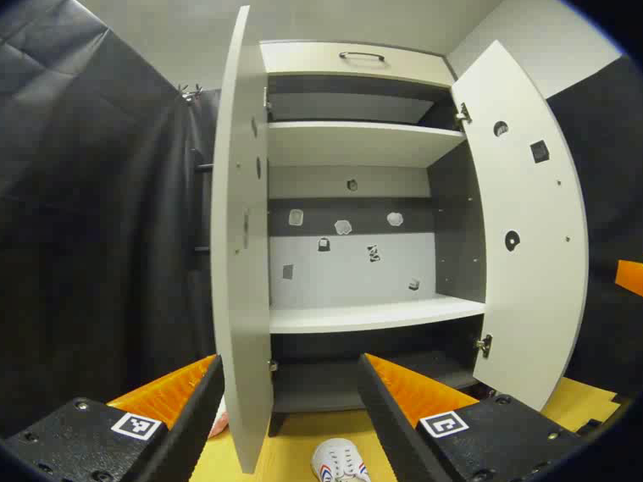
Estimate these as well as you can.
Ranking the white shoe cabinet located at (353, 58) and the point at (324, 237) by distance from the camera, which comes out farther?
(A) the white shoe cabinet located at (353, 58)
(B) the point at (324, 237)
(B)
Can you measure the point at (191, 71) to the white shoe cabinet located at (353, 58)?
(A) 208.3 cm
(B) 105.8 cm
(B)
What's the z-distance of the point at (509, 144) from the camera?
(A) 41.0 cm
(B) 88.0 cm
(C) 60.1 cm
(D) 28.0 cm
(A)
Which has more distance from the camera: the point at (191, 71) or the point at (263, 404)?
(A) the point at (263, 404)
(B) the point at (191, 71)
(B)
